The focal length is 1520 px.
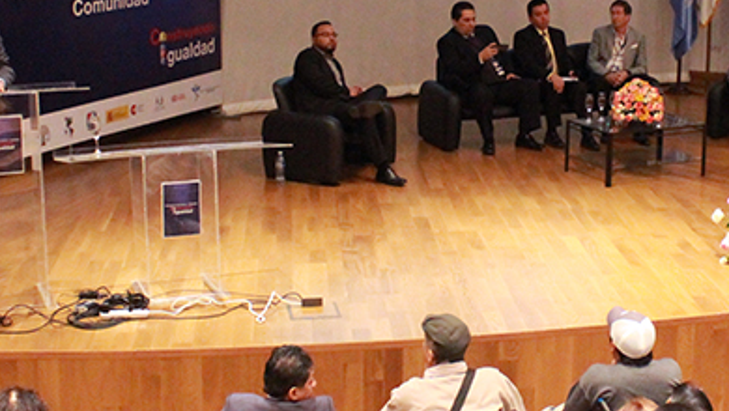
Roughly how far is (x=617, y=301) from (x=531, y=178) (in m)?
2.65

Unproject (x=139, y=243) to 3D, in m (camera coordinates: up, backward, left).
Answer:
(-0.20, -8.03, 1.17)

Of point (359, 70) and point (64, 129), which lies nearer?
point (64, 129)

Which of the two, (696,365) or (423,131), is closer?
(696,365)

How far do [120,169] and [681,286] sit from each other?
4.10 m

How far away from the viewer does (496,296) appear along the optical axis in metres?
7.10

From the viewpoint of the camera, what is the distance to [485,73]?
10.2 m

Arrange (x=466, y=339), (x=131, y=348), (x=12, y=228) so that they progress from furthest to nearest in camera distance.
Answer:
(x=12, y=228), (x=131, y=348), (x=466, y=339)

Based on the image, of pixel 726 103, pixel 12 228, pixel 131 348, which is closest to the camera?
pixel 131 348

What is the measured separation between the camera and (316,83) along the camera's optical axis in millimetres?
9319

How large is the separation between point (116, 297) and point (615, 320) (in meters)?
2.63

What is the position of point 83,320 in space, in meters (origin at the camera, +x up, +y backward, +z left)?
(-0.50, -6.73, 1.21)

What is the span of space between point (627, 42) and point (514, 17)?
1890mm

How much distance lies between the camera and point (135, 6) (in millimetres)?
10297

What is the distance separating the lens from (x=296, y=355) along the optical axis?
487 centimetres

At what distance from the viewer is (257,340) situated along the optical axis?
647cm

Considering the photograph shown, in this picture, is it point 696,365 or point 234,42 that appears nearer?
point 696,365

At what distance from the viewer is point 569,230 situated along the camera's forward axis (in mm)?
8256

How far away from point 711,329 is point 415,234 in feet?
6.56

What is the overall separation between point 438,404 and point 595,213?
12.3 feet

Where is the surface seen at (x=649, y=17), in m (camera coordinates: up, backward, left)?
(1.57, -12.53, -2.38)

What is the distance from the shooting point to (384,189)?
9.25 meters

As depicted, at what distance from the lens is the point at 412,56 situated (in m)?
12.1
